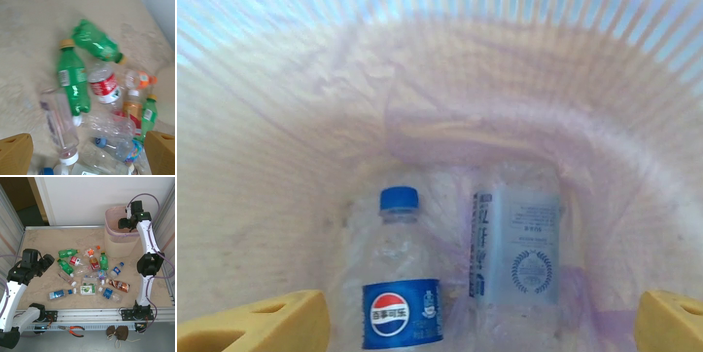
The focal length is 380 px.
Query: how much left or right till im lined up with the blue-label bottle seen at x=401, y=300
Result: I'd say 54 mm left.
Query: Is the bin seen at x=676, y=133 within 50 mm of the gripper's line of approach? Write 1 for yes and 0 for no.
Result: 0
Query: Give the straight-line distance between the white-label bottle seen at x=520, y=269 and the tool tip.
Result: It's 166 mm.
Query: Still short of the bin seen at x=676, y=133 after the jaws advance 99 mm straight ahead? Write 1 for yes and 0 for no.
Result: 0
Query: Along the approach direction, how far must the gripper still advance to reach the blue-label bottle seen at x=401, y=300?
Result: Approx. 117 mm.
